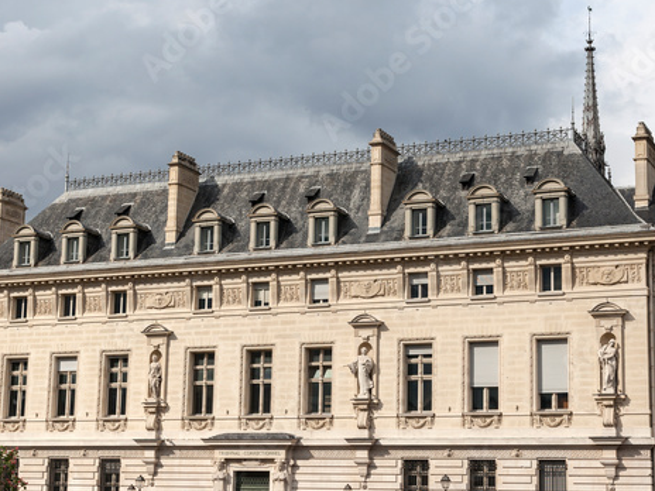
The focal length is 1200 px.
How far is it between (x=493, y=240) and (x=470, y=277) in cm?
166

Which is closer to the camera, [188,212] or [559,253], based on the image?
[559,253]

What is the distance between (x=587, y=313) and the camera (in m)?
43.2

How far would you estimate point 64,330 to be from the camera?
165 ft

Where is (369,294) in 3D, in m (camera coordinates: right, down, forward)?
(1.59, 1.87, 46.12)

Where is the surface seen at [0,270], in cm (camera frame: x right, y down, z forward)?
(-1435, 109, 5262)

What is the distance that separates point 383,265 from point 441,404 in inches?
229

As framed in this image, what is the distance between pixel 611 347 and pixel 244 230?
1612 cm

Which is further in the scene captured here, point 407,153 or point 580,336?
point 407,153

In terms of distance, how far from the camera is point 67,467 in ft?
160

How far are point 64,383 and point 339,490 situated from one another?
1318cm

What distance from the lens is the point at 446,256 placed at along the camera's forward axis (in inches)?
1779

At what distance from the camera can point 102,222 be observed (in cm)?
5411

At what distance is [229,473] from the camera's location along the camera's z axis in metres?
45.9

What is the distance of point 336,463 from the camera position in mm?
44719

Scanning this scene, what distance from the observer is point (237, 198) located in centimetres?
5222

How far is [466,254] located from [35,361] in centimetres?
1890

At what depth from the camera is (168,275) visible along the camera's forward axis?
49.1 m

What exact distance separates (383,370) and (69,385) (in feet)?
45.0

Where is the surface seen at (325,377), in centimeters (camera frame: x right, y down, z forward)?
(-9, 506, 4603)

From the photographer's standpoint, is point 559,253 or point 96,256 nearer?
point 559,253
